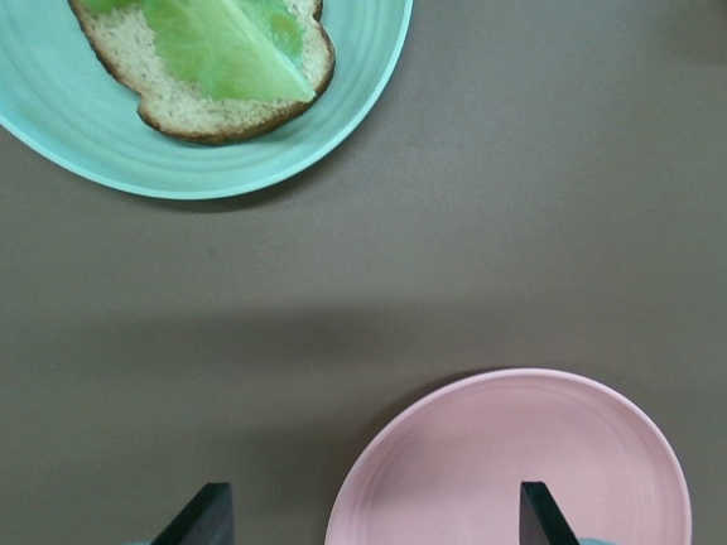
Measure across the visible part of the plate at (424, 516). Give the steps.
True size ≈ 18.3 cm
Edges: (342, 486), (685, 486)
Size in pixels = 685 − 342 = 343 px
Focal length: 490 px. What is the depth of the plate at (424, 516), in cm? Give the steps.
Distance from the camera = focal length × true size / size in pixels = 490 × 18.3 / 343 = 26.1 cm
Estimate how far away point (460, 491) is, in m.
0.266
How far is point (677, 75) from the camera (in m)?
0.253
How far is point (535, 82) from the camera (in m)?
0.245
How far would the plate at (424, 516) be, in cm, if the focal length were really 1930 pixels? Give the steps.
Distance from the camera = focal length × true size / size in pixels = 1930 × 18.3 / 343 = 103.0 cm
